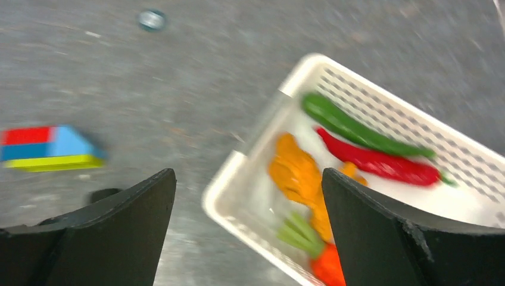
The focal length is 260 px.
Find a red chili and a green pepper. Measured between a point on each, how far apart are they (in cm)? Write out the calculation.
Red chili: at (395, 168), depth ≈ 30.5 cm
Green pepper: at (320, 107), depth ≈ 32.0 cm
Gap in the image plane ≈ 11.3 cm
Depth gap = 32.0 − 30.5 = 1.5 cm
Distance = √(gap in the image plane² + depth gap²) = √(11.3² + 1.5²) = 11.4 cm
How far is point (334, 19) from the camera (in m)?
0.402
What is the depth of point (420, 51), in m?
0.385
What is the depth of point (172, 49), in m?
0.387
